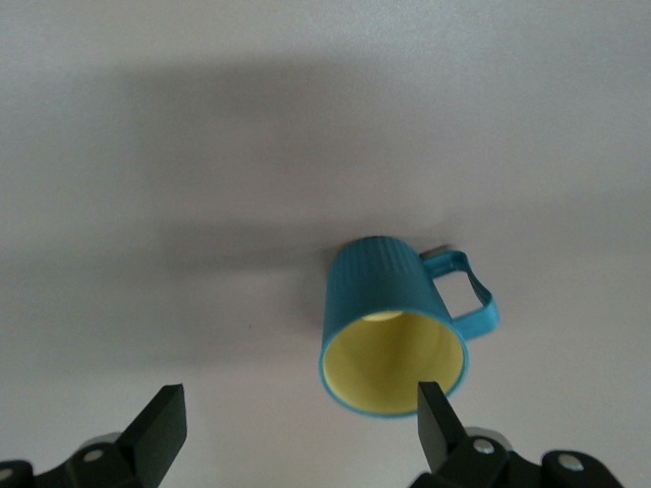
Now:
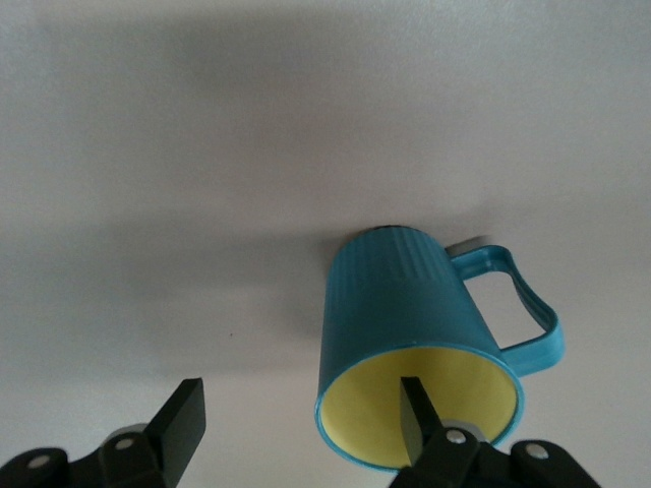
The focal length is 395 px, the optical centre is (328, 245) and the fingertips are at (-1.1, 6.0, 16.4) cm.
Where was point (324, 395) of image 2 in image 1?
[326, 350]
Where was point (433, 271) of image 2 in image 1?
[407, 267]
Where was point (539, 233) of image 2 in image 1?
[491, 240]
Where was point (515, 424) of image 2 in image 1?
[463, 377]
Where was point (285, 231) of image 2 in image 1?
[295, 241]
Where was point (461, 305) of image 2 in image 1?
[426, 290]
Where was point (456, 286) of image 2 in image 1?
[424, 278]
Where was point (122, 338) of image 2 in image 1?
[160, 330]
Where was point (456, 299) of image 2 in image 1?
[423, 286]
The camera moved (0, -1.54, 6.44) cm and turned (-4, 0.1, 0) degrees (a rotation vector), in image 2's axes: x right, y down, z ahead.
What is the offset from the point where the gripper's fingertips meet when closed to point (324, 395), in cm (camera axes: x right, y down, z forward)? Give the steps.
Match in image 1: (326, 350)
Lens distortion: small
Without the rotation = (326, 350) rotated by (4, -0.1, 0) degrees = (325, 321)
Parallax in y = 321 − 395 = -74 px
Pixels from centre = 321 − 245 = 76 px
Depth = (focal length × move down − pixels from centre × move ahead) ÷ parallax = (395 × (-1.54) − 76 × 6.44) ÷ (-74) = (-608.3 − 489.44) ÷ (-74) = -1097.74 ÷ (-74) = 14.8 cm
Right of the camera = (x − centre x) × depth ÷ focal length = (324 − 328) × 14.8 ÷ 395 = -0.1 cm
Down from the camera = (y − centre y) × depth ÷ focal length = (395 − 245) × 14.8 ÷ 395 = 5.6 cm
Offset = (right, down, depth) − fingertips = (-0.1, 5.6, 14.8) − (-1.1, 6.0, 16.4) = (1.0, -0.4, -1.6) cm
If I closed now, would that point be between the fingertips? yes
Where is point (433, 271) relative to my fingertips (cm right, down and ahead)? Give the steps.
Match in image 1: (407, 267)
Lens distortion: small
Without the rotation = (407, 267) rotated by (4, -0.1, 0) degrees = (406, 239)
Parallax in y = 239 − 271 = -32 px
Pixels from centre = 239 − 245 = -6 px
Depth = (focal length × move down − pixels from centre × move ahead) ÷ parallax = (395 × (-1.54) − (-6) × 6.44) ÷ (-32) = (-608.3 − (-38.64)) ÷ (-32) = -569.66 ÷ (-32) = 17.8 cm
Right of the camera = (x − centre x) × depth ÷ focal length = (433 − 328) × 17.8 ÷ 395 = 4.7 cm
Down from the camera = (y − centre y) × depth ÷ focal length = (271 − 245) × 17.8 ÷ 395 = 1.2 cm
Offset = (right, down, depth) − fingertips = (4.7, 1.2, 17.8) − (-1.1, 6.0, 16.4) = (5.8, -4.8, 1.4) cm
If I closed now, would that point be between the fingertips? no
